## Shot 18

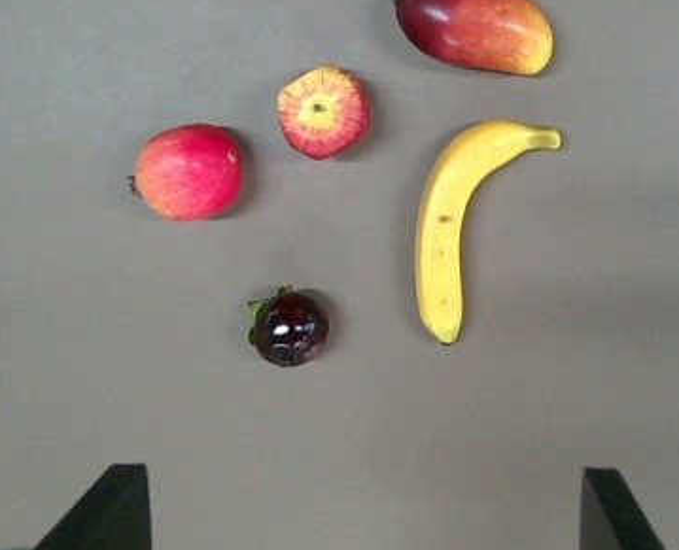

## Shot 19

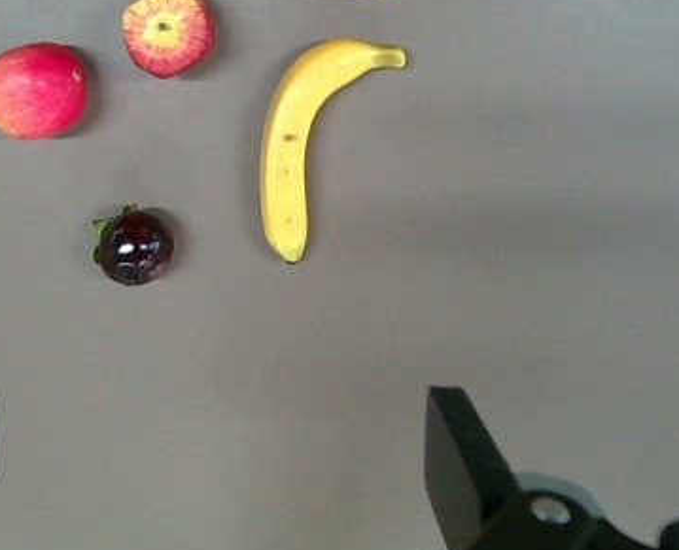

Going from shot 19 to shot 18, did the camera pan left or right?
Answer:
left
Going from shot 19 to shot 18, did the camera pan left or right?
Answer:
left
